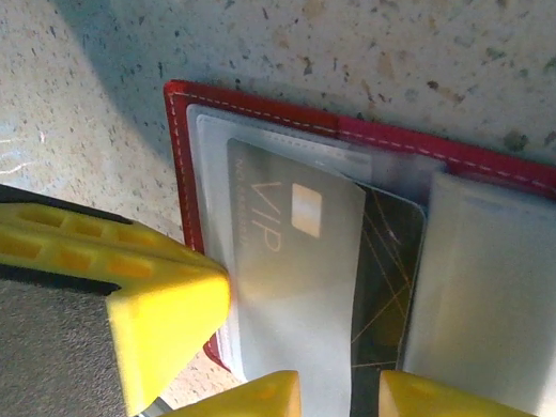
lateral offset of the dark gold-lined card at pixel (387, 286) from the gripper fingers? right by 10 mm
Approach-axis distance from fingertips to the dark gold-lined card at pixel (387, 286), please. 7 mm
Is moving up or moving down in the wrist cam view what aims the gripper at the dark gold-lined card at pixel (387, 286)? up
